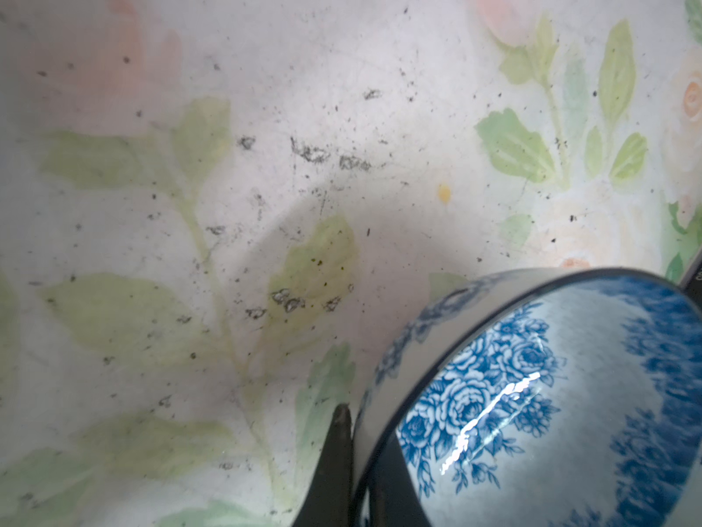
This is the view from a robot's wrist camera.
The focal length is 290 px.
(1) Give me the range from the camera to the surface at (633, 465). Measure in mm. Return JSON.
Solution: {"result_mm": 105}
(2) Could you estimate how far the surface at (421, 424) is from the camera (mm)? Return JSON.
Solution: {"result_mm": 119}
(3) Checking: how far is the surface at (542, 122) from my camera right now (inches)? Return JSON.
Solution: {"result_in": 5.7}
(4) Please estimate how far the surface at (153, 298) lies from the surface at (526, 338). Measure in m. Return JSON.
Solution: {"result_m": 0.138}
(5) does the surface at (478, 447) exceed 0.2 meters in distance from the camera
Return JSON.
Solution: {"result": false}
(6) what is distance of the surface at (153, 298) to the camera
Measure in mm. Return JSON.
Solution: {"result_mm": 99}
